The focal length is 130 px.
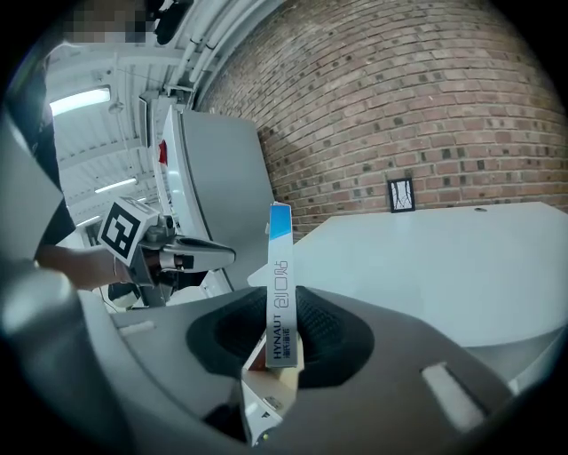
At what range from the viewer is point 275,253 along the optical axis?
11.3 centimetres

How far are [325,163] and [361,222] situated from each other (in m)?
0.39

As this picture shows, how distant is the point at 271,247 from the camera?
0.378 ft

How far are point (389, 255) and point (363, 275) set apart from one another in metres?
0.10

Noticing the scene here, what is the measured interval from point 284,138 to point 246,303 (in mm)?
949

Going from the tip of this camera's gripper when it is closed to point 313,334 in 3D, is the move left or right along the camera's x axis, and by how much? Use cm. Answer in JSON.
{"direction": "right", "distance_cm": 2.7}

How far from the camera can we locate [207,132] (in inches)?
22.89

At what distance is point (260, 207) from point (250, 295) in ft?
2.57

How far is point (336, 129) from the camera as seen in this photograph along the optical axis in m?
0.59

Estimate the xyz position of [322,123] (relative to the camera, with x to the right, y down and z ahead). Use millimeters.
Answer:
(214, -542, 624)

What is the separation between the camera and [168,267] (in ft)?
0.49

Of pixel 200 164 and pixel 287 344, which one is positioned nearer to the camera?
pixel 287 344

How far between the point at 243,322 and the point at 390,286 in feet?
0.84

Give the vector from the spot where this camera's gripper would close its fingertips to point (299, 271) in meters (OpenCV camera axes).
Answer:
(0.048, 0.077, 0.229)

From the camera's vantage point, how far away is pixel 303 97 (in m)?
0.62

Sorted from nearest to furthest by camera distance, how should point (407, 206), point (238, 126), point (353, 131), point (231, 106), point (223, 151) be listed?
1. point (407, 206)
2. point (353, 131)
3. point (223, 151)
4. point (238, 126)
5. point (231, 106)

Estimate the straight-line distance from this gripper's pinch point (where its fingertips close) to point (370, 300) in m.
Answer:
0.19

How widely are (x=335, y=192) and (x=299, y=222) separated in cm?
33.8

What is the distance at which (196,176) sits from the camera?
0.55 metres

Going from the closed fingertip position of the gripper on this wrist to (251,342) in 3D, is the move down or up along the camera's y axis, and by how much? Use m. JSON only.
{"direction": "down", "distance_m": 0.037}

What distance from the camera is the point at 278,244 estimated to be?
117 millimetres

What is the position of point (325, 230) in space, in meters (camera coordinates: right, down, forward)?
(0.185, 0.039, 0.578)

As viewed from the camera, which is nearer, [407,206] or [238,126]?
[407,206]

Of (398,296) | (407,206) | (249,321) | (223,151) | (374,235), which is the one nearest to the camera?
(249,321)

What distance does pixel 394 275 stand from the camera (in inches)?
8.33

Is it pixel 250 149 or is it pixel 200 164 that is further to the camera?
pixel 250 149

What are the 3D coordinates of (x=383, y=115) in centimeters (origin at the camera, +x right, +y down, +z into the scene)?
(46.0, -49.0, 43.0)
